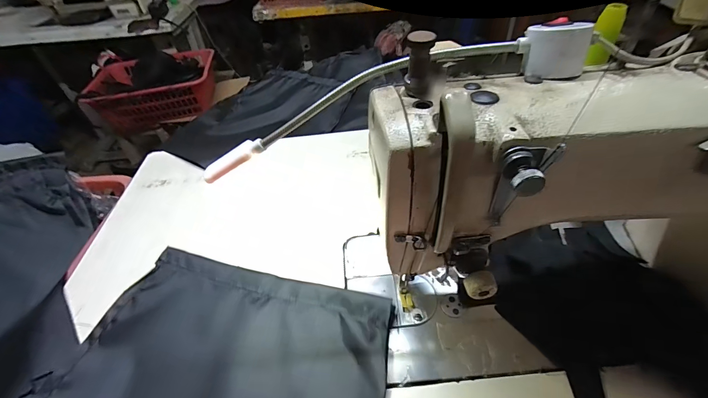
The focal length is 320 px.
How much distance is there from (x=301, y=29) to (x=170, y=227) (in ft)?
4.65

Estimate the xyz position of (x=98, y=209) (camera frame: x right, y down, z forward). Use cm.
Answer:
(-46.6, 2.0, 59.3)

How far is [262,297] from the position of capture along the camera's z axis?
0.37 m

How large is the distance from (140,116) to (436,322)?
137.5 centimetres

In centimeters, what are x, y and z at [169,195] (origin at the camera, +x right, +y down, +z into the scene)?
(-29.9, -0.4, 52.5)

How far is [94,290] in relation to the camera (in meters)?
0.40

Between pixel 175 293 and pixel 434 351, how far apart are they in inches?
11.74

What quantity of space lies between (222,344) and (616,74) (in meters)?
0.40

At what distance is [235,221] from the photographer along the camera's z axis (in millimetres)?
554

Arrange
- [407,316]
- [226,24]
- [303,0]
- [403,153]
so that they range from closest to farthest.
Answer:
1. [403,153]
2. [407,316]
3. [303,0]
4. [226,24]

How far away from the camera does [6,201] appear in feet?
1.66

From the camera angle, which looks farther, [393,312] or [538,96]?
[393,312]

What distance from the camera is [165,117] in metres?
1.28

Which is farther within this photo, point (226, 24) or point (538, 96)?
point (226, 24)

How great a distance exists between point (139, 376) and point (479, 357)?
0.34 metres

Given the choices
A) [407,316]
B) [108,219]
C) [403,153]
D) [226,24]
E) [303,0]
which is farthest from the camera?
[226,24]

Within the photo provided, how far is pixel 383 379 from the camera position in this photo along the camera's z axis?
29.8cm

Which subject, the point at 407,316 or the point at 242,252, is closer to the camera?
the point at 407,316

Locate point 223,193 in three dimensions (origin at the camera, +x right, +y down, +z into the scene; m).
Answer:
(-0.225, -0.010, 0.561)

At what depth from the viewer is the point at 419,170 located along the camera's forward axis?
182 mm

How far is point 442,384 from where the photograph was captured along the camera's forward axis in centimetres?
29.9

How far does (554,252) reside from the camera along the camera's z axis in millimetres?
368

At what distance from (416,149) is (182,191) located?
47.8 centimetres
